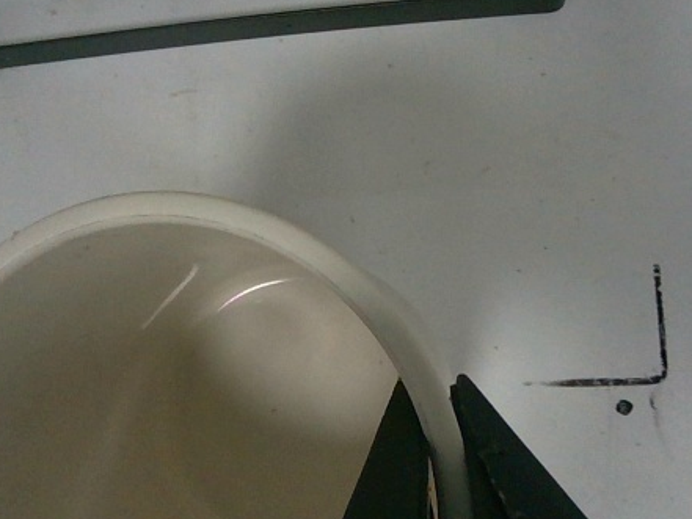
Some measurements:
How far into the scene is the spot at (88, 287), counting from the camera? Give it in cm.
approx. 11.1 cm
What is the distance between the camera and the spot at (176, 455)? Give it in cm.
approx. 15.2 cm
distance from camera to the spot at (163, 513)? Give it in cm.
approx. 14.4 cm
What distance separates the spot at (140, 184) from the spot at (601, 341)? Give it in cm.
approx. 16.2 cm
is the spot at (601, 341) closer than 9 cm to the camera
no
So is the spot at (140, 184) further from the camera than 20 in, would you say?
no
